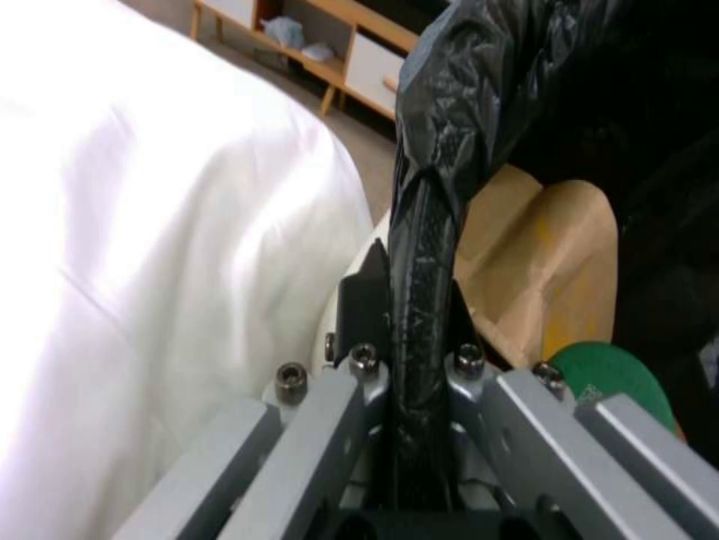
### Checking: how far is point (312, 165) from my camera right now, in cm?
About 29.1cm.

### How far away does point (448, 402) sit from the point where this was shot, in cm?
About 8.6cm.

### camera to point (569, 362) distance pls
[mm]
About 128mm.

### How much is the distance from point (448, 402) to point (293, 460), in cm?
About 3.9cm.

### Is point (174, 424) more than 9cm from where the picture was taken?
Yep.

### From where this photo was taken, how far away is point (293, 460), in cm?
About 6.4cm.

